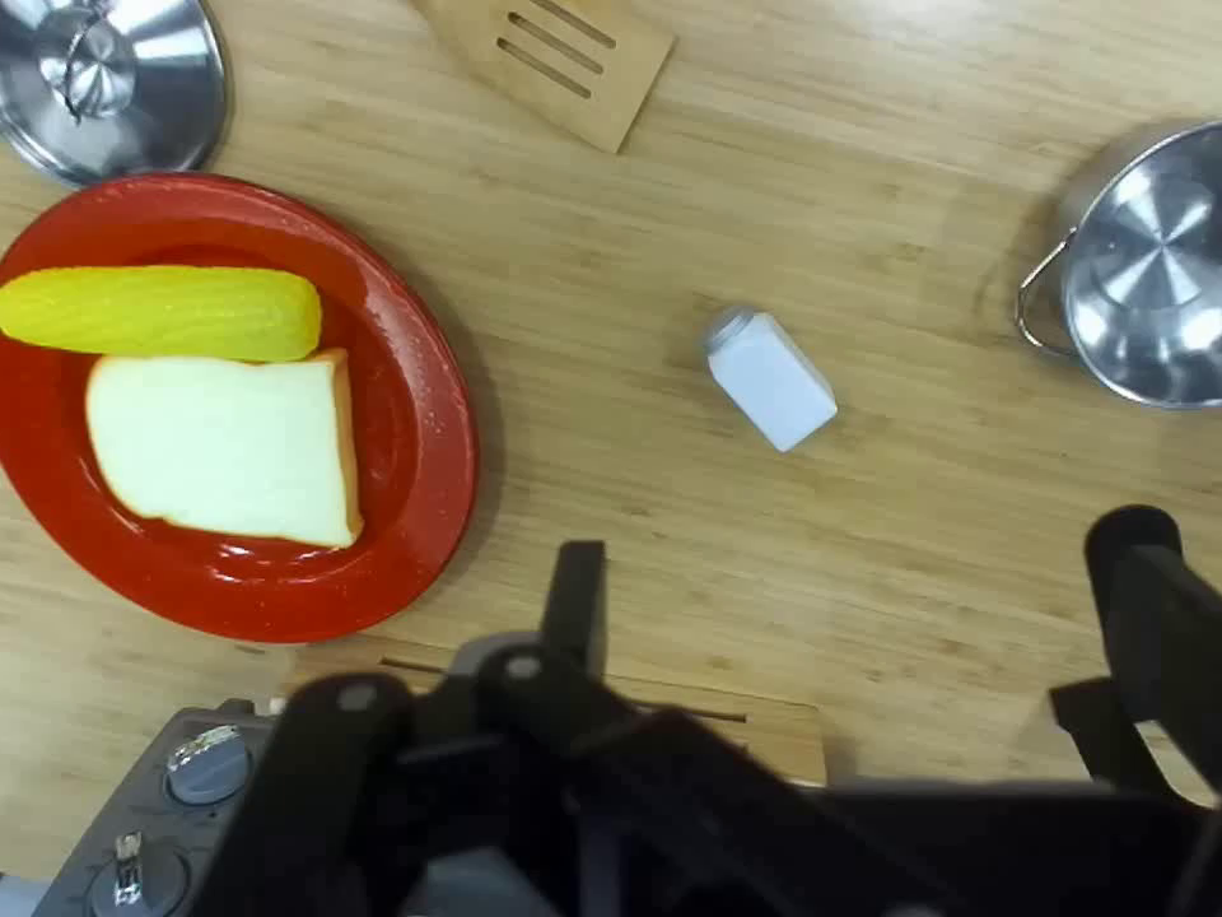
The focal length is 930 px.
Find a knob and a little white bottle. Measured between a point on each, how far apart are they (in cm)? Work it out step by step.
Knob: pixel (209, 768), depth ~ 46.8 cm
Little white bottle: pixel (773, 381), depth ~ 44.7 cm
Difference across the image ~ 34.0 cm
Depth difference = 46.8 - 44.7 = 2.1 cm
Straight-line distance = sqrt(difference across the image**2 + depth difference**2) = sqrt(34.0**2 + 2.1**2) = 34.1 cm
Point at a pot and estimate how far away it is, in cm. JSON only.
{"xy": [1221, 260], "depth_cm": 43.4}
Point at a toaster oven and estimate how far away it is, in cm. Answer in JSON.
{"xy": [152, 817], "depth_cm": 44.8}
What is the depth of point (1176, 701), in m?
0.140
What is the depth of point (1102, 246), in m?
0.432
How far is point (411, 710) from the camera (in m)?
0.109
